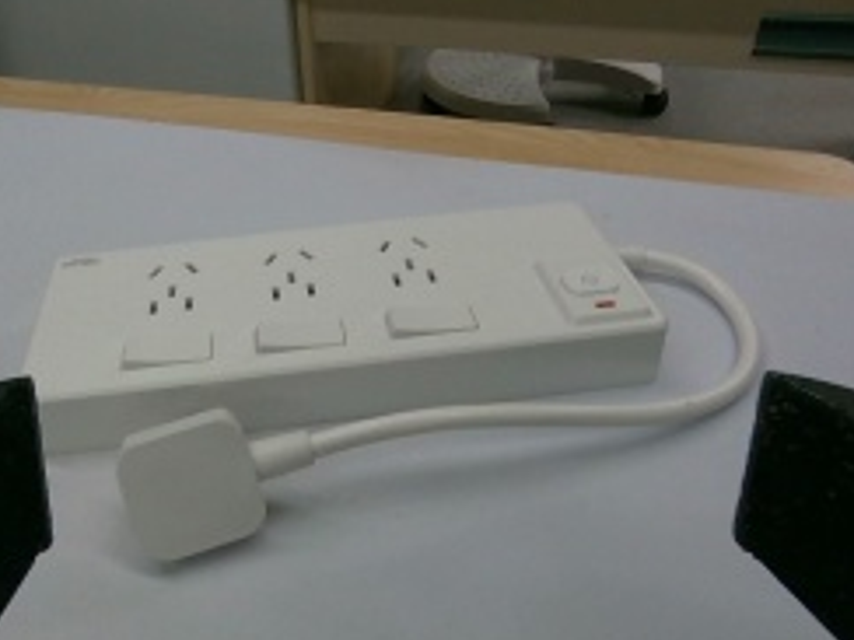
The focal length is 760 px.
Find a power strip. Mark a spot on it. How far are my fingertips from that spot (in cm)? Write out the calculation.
Where the fingertips would meet: pixel (384, 397), depth ≈ 11.2 cm
Power strip: pixel (295, 326), depth ≈ 25.5 cm
Forward = object depth - fingertip depth = 25.5 - 11.2 = 14.3 cm
Right of the fingertips ≈ -1.8 cm
Down from the fingertips ≈ -1.5 cm
Straight-line distance = √(forward² + right² + down²) = √(14.3² + (-1.8)² + (-1.5)²) = 14.5 cm
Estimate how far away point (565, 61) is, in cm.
194.0
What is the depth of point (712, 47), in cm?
126.5
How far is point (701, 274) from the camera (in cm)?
29.4
